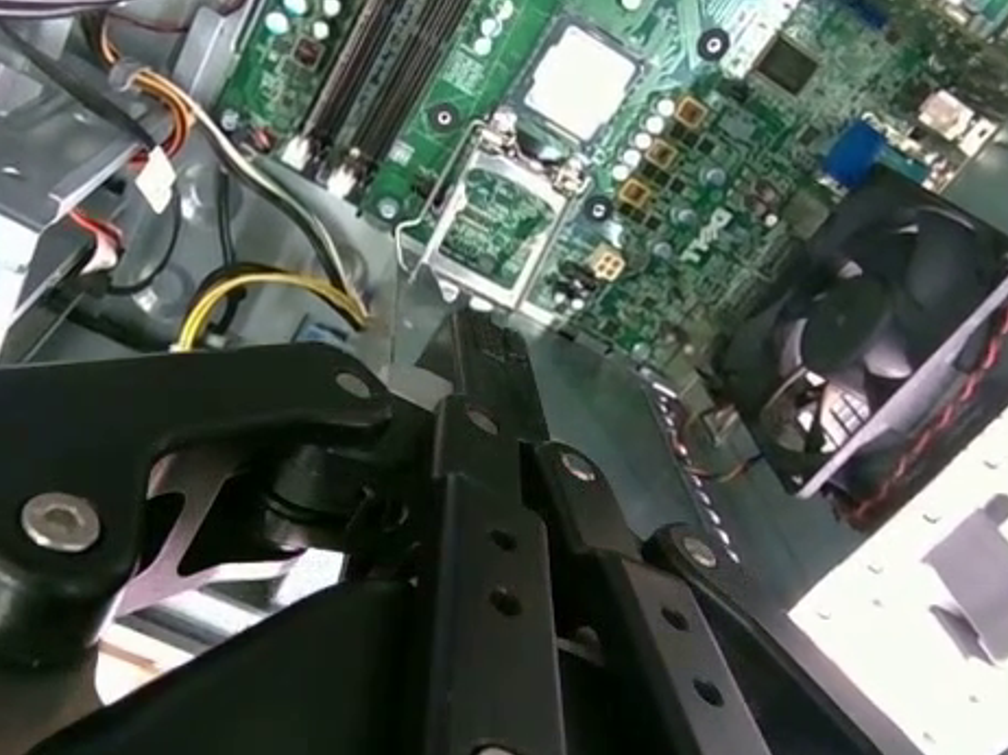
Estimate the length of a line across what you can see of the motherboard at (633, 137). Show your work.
Actual size ≈ 27.4 cm
Opposite edges: (247, 137), (980, 137)
Apparent size = 980 - 247 = 733 px
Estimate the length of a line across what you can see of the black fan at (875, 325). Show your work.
Actual size ≈ 9.3 cm
Opposite edges: (769, 455), (967, 214)
Apparent size = √((967 - 769)² + (455 - 214)²) = 312 px
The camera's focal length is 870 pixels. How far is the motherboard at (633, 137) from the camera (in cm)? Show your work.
Distance from the camera = focal length · actual size / apparent size = 870 · 27.4 / 733 = 32.5 cm
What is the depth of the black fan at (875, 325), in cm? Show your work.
Distance from the camera = focal length · actual size / apparent size = 870 · 9.3 / 312 = 25.9 cm
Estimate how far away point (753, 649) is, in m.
0.106
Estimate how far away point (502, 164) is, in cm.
34.6
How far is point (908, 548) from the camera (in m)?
0.252
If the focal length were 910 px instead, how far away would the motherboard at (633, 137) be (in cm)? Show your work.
Distance from the camera = focal length · actual size / apparent size = 910 · 27.4 / 733 = 34.0 cm
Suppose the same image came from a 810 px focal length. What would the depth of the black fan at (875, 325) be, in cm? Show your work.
Distance from the camera = focal length · actual size / apparent size = 810 · 9.3 / 312 = 24.1 cm
